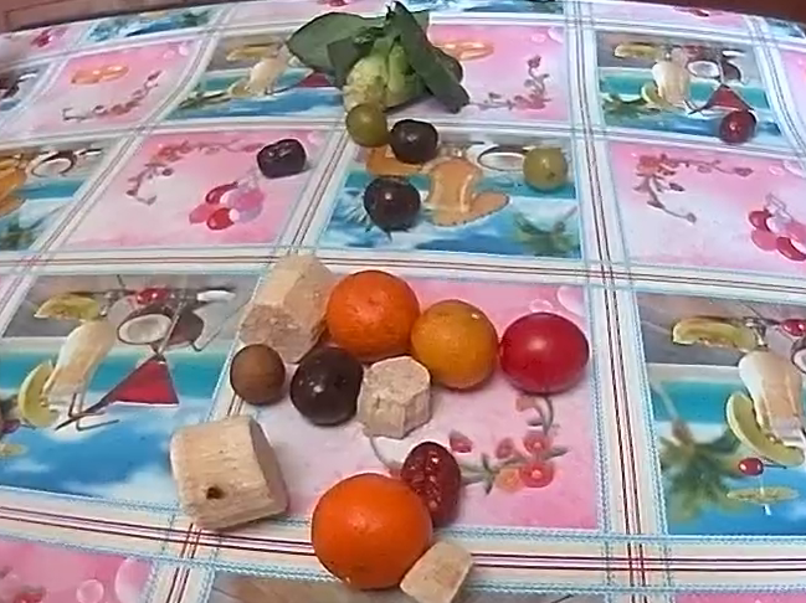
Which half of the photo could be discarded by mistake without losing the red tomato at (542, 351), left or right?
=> left
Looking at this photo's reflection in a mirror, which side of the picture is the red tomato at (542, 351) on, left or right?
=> left
